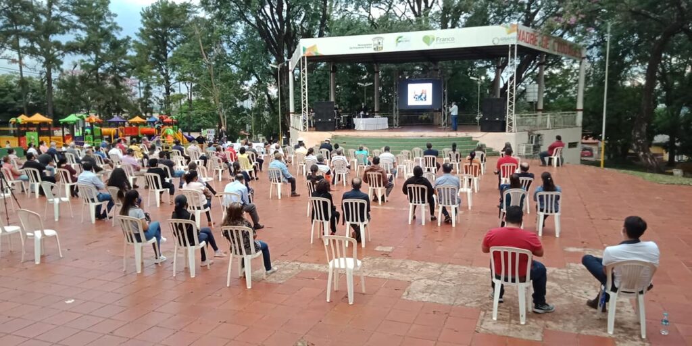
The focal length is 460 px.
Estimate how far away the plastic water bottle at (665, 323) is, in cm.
404.1
